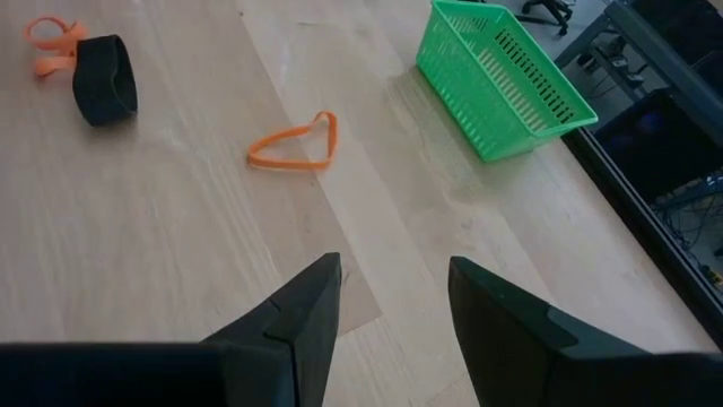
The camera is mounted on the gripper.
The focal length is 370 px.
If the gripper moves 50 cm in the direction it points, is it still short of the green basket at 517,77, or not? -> No.
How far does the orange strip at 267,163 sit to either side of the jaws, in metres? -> 0.072 m left, approximately.
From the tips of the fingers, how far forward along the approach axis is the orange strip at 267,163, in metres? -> About 0.127 m.
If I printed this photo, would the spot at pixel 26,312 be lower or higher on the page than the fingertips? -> The spot at pixel 26,312 is lower in the photo.
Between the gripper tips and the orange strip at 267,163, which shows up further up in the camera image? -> In the camera image, the orange strip at 267,163 appears further up.
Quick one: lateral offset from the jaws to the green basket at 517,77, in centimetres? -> 14.6 cm right.
